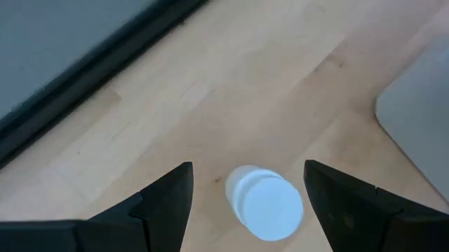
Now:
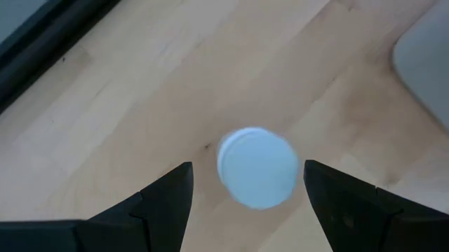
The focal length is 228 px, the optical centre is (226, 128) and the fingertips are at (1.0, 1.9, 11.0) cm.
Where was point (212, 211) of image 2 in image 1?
[221, 238]
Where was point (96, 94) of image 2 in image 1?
[120, 130]
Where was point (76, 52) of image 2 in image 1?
[105, 92]
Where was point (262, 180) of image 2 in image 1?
[274, 216]
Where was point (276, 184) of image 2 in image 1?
[284, 219]
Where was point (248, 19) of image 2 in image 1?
[256, 71]
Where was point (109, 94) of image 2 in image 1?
[131, 130]
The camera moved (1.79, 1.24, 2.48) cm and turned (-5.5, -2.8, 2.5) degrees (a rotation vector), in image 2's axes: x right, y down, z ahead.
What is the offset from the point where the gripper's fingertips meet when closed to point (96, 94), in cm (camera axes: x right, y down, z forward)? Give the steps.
Match in image 1: (120, 130)
Lens distortion: small
Corrected for the turn = (120, 130) rotated by (5.5, 2.8, -2.5) degrees = (133, 113)
Parallax in x = 133 − 96 = 37 px
Pixels from centre = 133 − 226 = -93 px
Depth = (focal length × move right − pixels from centre × move ahead) ÷ parallax = (228 × 1.79 − (-93) × 2.48) ÷ 37 = (408.12 − (-230.64)) ÷ 37 = 638.76 ÷ 37 = 17.3 cm
Right of the camera = (x − centre x) × depth ÷ focal length = (96 − 226) × 17.3 ÷ 228 = -9.9 cm
Down from the camera = (y − centre y) × depth ÷ focal length = (94 − 128) × 17.3 ÷ 228 = -2.6 cm
From the fingertips = (right, down, depth) − fingertips = (-9.9, -2.6, 17.3) − (1.0, 1.9, 11.0) = (-10.9, -4.5, 6.3) cm
Between the fingers? no
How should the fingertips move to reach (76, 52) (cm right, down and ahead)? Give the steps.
Match in image 1: (105, 92)
Lens distortion: small
Corrected for the turn = (105, 92) rotated by (5.5, 2.8, -2.5) degrees = (115, 75)
Parallax in x = 115 − 76 = 39 px
Pixels from centre = 115 − 226 = -111 px
Depth = (focal length × move right − pixels from centre × move ahead) ÷ parallax = (228 × 1.79 − (-111) × 2.48) ÷ 39 = (408.12 − (-275.28)) ÷ 39 = 683.4 ÷ 39 = 17.5 cm
Right of the camera ≈ -11.7 cm
Down from the camera ≈ -5.9 cm
From the fingertips = (right, down, depth) − fingertips = (-11.7, -5.9, 17.5) − (1.0, 1.9, 11.0) = (-12.7, -7.8, 6.5) cm
Between the fingers? no
